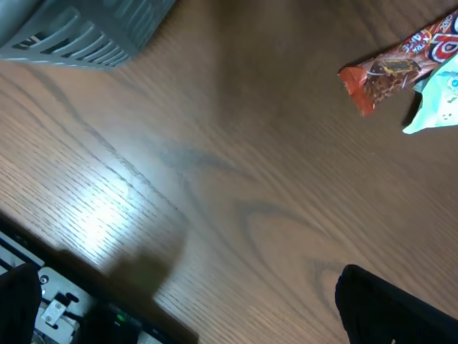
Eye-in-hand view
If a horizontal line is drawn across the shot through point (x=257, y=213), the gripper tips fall below it.
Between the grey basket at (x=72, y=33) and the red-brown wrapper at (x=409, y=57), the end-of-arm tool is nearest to the grey basket.
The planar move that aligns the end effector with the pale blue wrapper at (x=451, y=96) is 241mm right and 12mm up.
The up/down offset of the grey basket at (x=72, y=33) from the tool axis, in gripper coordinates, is 67mm up.
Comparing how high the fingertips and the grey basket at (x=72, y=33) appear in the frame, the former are lower.
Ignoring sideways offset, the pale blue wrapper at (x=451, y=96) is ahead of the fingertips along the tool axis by 212mm.
